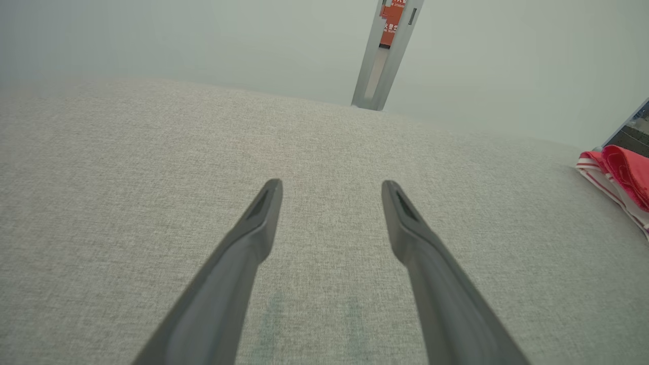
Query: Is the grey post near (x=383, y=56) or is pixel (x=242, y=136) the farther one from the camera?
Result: Probably the grey post near (x=383, y=56).
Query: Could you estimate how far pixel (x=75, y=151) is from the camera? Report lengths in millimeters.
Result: About 208 millimeters from the camera.
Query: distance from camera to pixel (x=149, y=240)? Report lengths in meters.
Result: 0.162 meters, roughly.
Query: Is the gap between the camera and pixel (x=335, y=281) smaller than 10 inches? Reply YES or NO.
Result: YES
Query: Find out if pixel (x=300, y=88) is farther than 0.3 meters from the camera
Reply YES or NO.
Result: YES
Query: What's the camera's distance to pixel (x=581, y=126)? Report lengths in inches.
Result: Roughly 33.3 inches from the viewpoint.
